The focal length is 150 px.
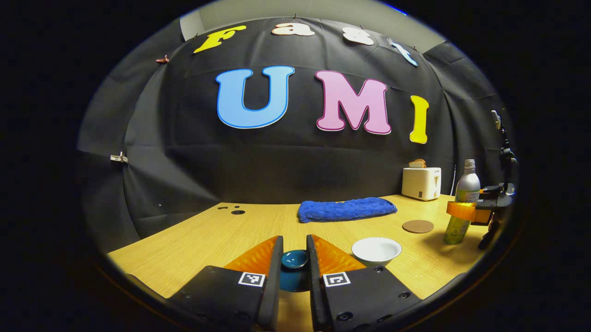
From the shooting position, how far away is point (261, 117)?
1.716ft

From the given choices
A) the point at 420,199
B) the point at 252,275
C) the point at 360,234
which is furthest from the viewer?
the point at 420,199

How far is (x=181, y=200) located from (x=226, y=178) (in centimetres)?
27.8

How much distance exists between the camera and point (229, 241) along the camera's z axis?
28.2cm

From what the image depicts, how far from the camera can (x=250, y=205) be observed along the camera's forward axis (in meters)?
0.615

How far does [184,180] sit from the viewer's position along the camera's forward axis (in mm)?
543

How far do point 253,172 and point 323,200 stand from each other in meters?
0.331

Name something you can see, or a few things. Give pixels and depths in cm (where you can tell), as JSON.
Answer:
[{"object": "round cork coaster", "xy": [418, 226]}, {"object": "blue towel", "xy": [346, 210], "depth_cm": 46.3}, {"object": "dark teal teacup lid", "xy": [294, 259], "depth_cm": 10.6}, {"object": "white teacup", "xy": [376, 250], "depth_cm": 18.1}]

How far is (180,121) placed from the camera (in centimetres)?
48.4

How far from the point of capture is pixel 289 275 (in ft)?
0.297

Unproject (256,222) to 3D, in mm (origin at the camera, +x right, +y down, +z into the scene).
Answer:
(-124, 190, 433)

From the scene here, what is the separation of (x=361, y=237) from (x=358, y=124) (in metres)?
0.493

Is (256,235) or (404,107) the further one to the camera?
(404,107)

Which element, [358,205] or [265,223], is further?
[358,205]

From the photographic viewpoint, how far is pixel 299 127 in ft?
1.813

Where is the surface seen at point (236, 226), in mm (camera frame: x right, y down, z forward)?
(-173, 189, 382)

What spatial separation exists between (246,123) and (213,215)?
1.348 ft

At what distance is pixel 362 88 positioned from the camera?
523 mm
